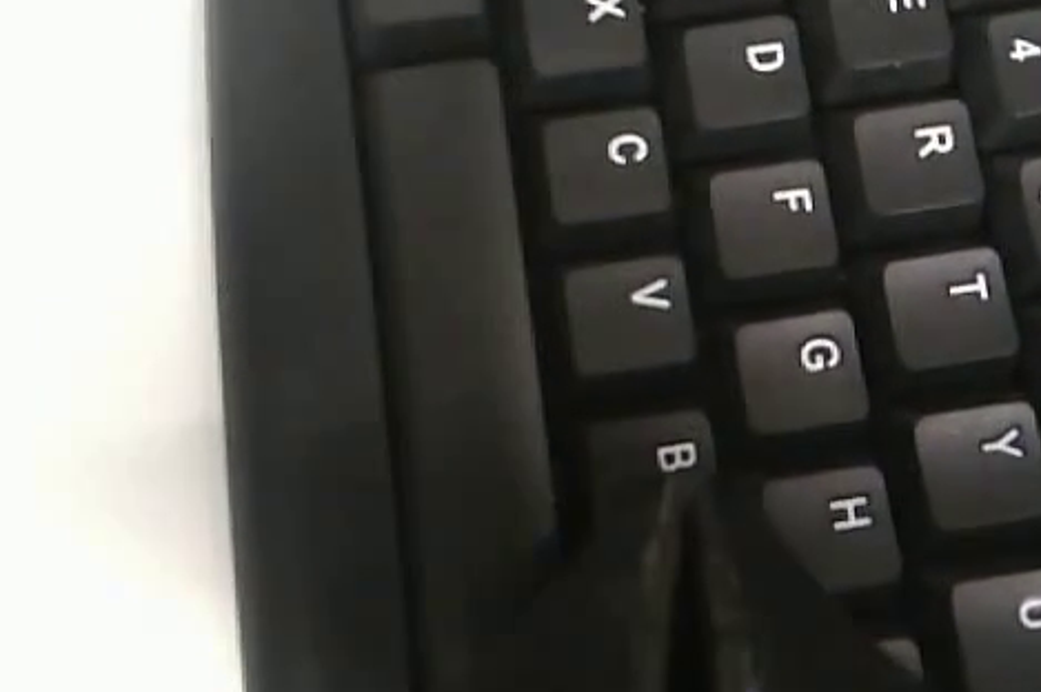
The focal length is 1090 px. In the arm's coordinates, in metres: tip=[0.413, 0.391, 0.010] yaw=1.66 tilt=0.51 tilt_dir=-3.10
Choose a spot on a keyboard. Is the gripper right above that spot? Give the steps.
Keyboard: pixel (855, 154)
Going straight down, the gripper lands at: (686, 611)
Gap right in the image ~ 0.020 m
Gap up in the image ~ 0.053 m
Image right, in the arm's axes = (cos(yaw), sin(yaw)) = (cos(1.66), sin(1.66)) = (-0.089, 0.996)
Image up, in the arm's axes = (-sin(yaw), cos(yaw)) = (-0.996, -0.089)
Move = gap right * image right + gap up * image up = 0.020 * (-0.089, 0.996) + 0.053 * (-0.996, -0.089) = (-0.055, 0.015) m
Target = tip + move = (0.413, 0.391) + (-0.055, 0.015) = (0.358, 0.406) m
Length of the move = sqrt((-0.055)**2 + 0.015**2) = 0.057 m
Lined up (within 0.02 m)? 0.057 >= 0.02, so no
